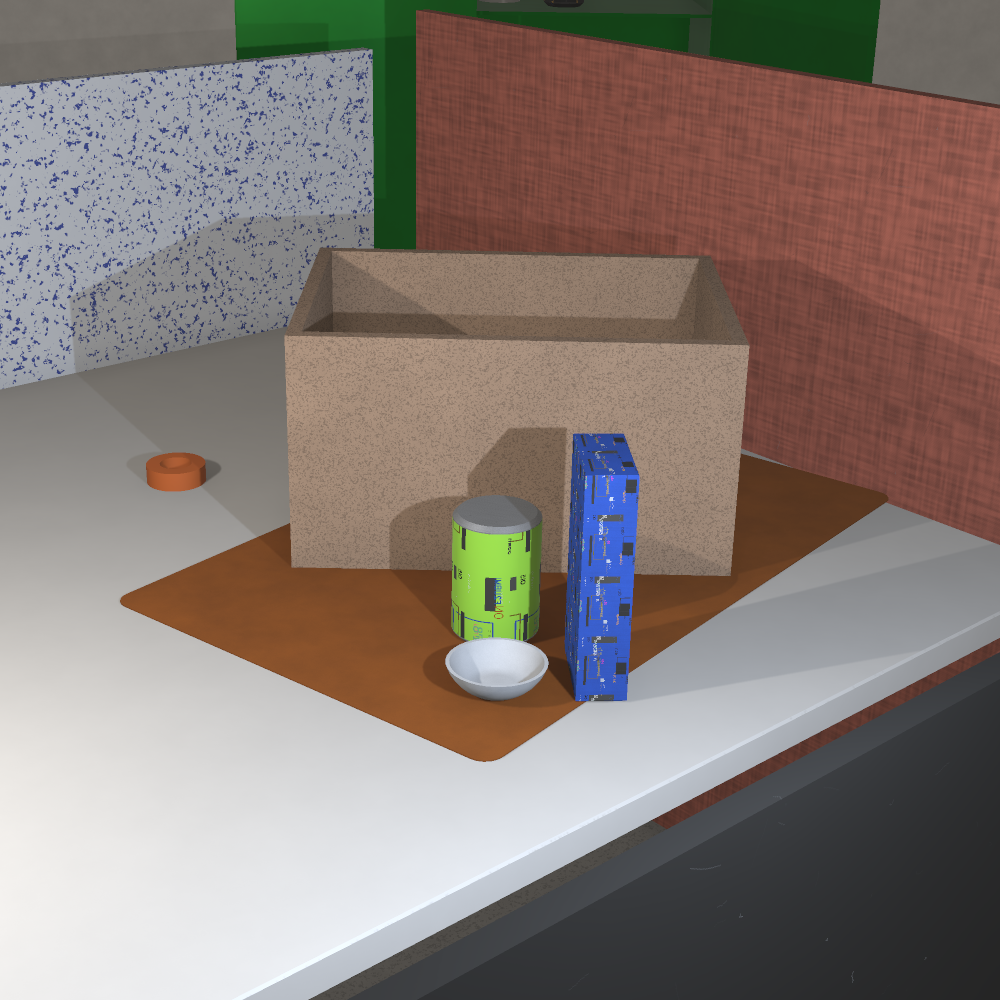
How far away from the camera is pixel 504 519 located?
53.66 inches

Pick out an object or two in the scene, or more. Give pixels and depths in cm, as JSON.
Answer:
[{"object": "bowl", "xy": [496, 667], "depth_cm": 134.9}]

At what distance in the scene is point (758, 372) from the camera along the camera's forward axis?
6.294 ft

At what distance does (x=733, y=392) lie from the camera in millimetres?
1460

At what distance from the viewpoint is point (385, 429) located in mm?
1475

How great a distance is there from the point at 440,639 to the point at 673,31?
5.247 ft

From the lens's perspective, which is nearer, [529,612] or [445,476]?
[529,612]

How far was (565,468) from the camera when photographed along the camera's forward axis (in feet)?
4.884

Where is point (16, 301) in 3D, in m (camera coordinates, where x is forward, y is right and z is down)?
(1.936, -0.558, -0.229)

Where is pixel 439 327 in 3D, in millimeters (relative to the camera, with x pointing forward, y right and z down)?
(1737, -63, -179)

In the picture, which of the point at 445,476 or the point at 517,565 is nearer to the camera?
the point at 517,565

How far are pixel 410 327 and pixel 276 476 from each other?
0.679 feet

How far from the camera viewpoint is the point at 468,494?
1499 millimetres

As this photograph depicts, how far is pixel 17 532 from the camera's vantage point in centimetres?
158.8

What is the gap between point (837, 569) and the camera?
5.085 feet

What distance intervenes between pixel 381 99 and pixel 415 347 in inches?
46.15

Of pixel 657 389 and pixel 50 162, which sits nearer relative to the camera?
pixel 657 389

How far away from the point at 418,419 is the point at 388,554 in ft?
0.439
